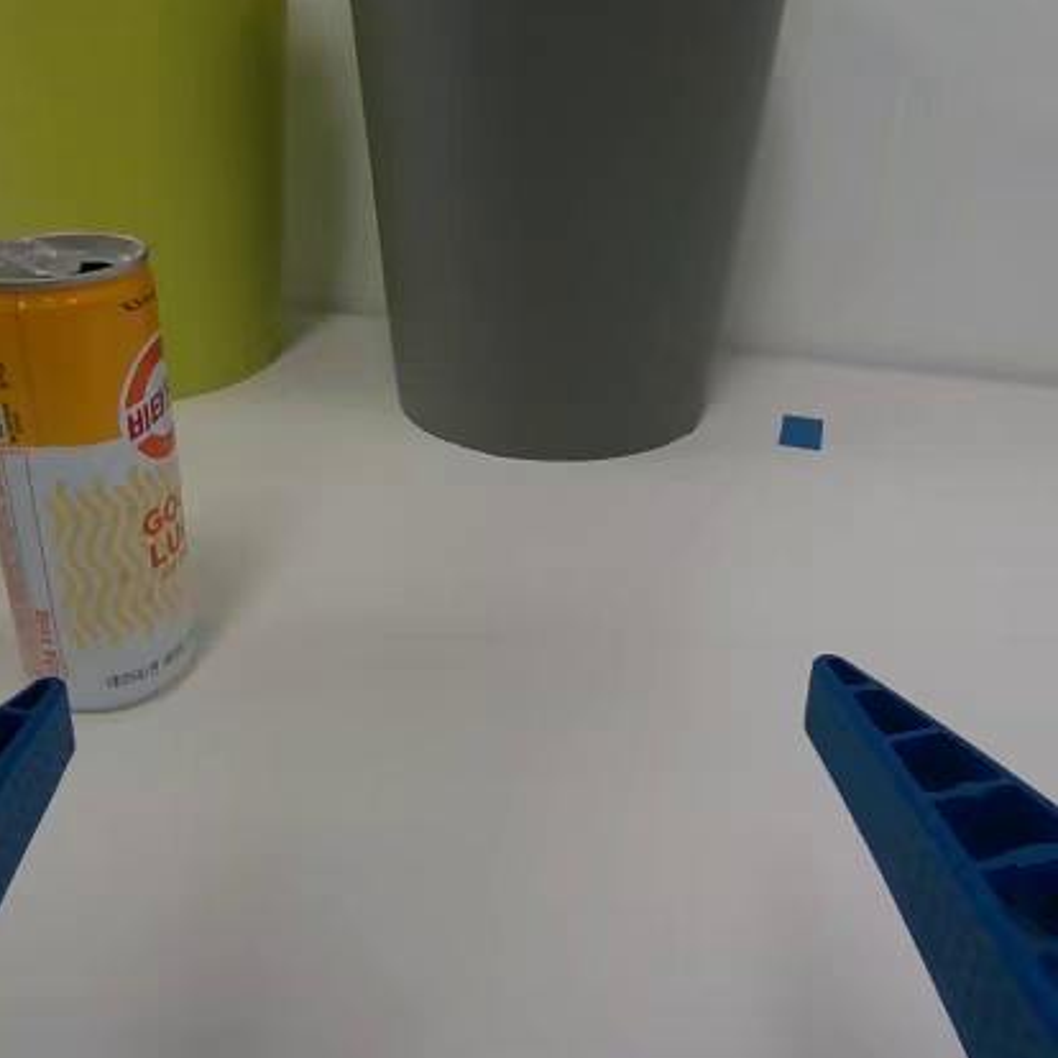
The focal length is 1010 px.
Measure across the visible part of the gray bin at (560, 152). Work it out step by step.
Actual size ≈ 16.3 cm
Edges: (374, 178), (744, 178)
Apparent size = 744 - 374 = 370 px
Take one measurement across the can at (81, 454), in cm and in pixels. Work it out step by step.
Actual size ≈ 13.9 cm
Edges: (42, 236), (127, 704)
Apparent size = √((127 - 42)² + (704 - 236)²) = 476 px
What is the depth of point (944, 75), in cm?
50.6
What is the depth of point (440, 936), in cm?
23.0
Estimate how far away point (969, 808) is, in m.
0.115
